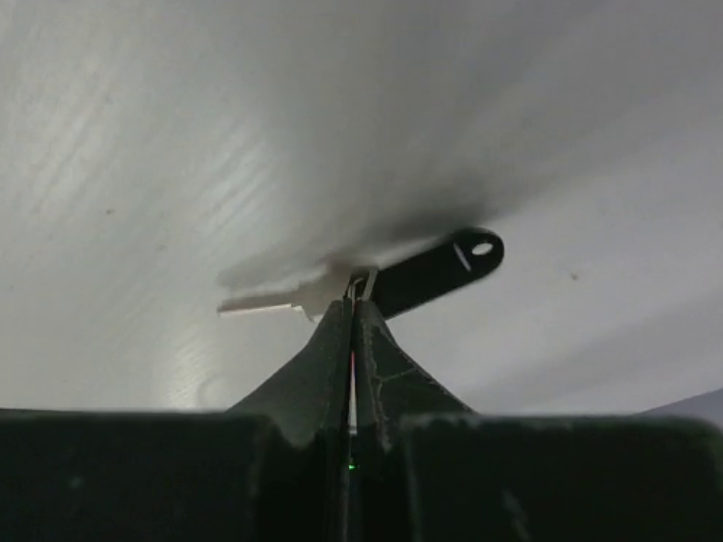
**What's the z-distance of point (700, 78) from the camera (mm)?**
124 mm

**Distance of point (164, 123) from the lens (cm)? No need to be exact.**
11 cm

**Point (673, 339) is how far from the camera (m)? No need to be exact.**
0.32 m

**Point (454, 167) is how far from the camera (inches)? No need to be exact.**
6 in

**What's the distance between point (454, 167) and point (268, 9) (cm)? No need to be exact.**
6 cm

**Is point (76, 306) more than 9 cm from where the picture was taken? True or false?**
true

